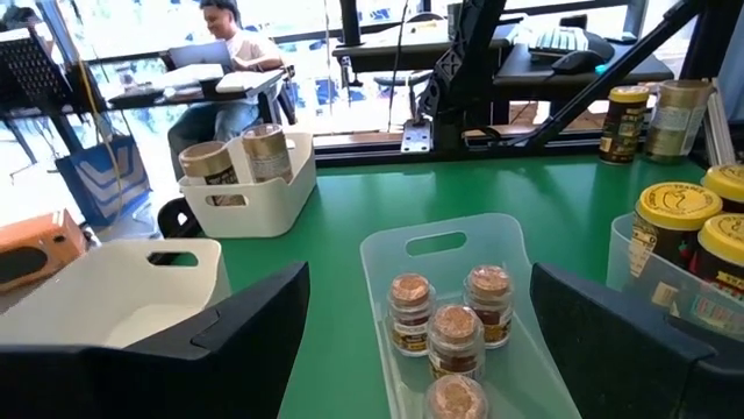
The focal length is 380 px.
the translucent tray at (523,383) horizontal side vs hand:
right
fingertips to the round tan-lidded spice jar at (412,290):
right 1 in, down 4 in, forward 6 in
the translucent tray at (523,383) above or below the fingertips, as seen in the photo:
below
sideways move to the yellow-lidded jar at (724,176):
right 10 in
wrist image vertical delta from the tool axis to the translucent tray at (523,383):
down 6 in
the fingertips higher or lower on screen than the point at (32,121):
lower
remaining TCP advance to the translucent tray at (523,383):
5 in
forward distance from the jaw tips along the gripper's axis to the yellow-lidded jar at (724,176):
7 in
